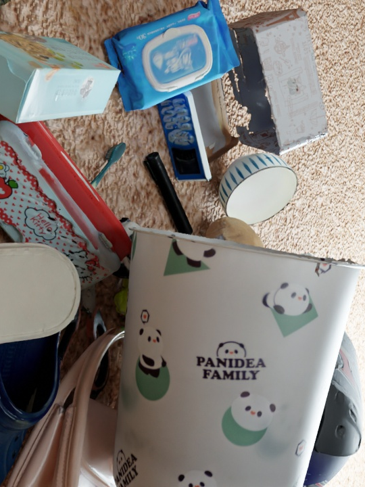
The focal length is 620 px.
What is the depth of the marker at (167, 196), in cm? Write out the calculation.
Opposite edges: (149, 154), (186, 234)
True size across the line of sight: about 11.8 cm
Apparent size = sqrt((186 - 149)^2 + (234 - 154)^2) = 88 px
Depth = focal length * true size / apparent size = 620 * 11.8 / 88 = 83.1 cm
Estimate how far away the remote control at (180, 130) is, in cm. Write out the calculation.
Opposite edges: (174, 96), (195, 180)
True size across the line of sight: about 11.4 cm
Apparent size = sqrt((195 - 174)^2 + (180 - 96)^2) = 87 px
Depth = focal length * true size / apparent size = 620 * 11.4 / 87 = 81.2 cm
